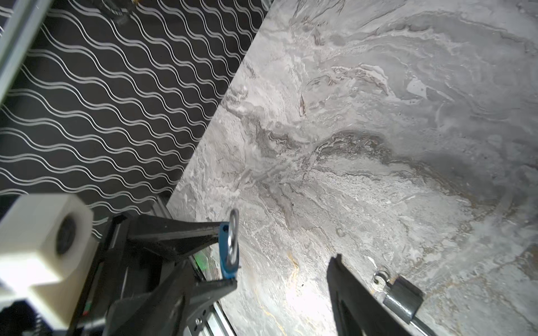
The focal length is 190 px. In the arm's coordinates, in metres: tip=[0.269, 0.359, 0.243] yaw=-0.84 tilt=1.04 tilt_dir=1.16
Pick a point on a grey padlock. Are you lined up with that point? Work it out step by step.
Grey padlock: pixel (403, 297)
Where the gripper would land if lowered straight down: (352, 260)
Error right in the picture: about 0.050 m
Error up in the picture: about -0.036 m
Picture right, in the arm's axes = (cos(yaw), sin(yaw)) = (cos(-0.84), sin(-0.84)) = (0.667, -0.745)
Picture up, in the arm's axes = (-sin(yaw), cos(yaw)) = (0.745, 0.667)
Move = error right * picture right + error up * picture up = 0.050 * (0.667, -0.745) + (-0.036) * (0.745, 0.667) = (0.007, -0.061) m
Goal = tip + move = (0.269, 0.359) + (0.007, -0.061) = (0.276, 0.298) m
Distance to move = sqrt(0.007^2 + (-0.061)^2) = 0.061 m
Lined up (within 0.02 m)? 0.061 >= 0.02, so no
